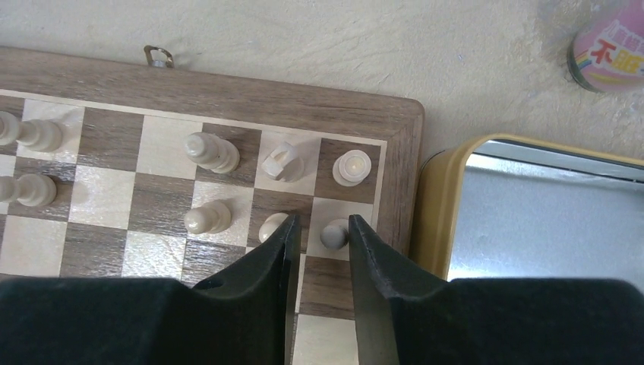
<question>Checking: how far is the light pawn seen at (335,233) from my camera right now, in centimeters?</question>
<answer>Looks like 16.2cm.</answer>
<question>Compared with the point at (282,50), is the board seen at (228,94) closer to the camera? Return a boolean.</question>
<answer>true</answer>
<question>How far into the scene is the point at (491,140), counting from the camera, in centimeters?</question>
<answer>I'd estimate 14.0cm.</answer>
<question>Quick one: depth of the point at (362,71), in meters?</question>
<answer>Around 0.195m.</answer>
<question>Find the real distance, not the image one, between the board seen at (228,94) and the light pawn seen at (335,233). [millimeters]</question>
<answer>roughly 89mm</answer>
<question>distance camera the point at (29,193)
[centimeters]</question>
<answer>Its depth is about 15.4cm.</answer>
